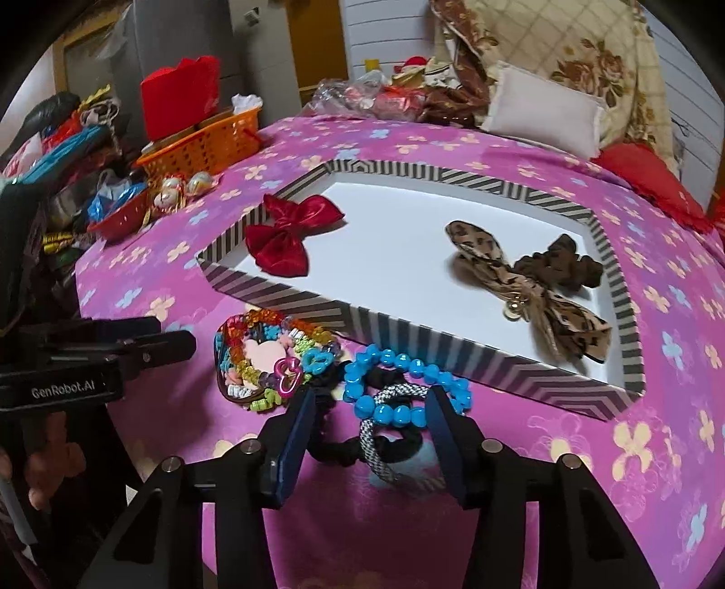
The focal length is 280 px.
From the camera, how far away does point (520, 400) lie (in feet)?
0.461

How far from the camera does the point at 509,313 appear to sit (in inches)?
6.87

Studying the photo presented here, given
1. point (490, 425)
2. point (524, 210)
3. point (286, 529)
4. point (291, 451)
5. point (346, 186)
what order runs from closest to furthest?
point (291, 451)
point (286, 529)
point (490, 425)
point (524, 210)
point (346, 186)

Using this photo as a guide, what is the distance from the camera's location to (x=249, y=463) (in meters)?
0.067

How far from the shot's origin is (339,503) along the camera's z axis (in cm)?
11.6

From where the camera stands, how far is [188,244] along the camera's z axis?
297mm

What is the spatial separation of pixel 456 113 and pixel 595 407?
950 millimetres

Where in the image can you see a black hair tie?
[335, 449]

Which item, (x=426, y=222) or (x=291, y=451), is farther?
(x=426, y=222)

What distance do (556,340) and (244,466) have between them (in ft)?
0.559

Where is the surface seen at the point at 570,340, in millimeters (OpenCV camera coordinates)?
(127, 11, 139)

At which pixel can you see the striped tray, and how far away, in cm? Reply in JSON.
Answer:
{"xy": [453, 358], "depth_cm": 14.0}

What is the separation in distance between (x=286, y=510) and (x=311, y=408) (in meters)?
0.063

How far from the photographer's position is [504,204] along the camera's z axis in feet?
0.870

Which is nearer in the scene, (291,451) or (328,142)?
(291,451)

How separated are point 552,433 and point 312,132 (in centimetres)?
80.9

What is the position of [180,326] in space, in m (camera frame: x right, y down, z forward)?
(-0.160, 0.004, 0.204)

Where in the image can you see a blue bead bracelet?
(398, 385)

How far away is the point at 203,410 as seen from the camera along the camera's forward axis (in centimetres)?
15.3

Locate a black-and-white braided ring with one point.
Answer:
(368, 440)

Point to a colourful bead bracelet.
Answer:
(267,352)

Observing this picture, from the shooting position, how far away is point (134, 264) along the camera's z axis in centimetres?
29.5
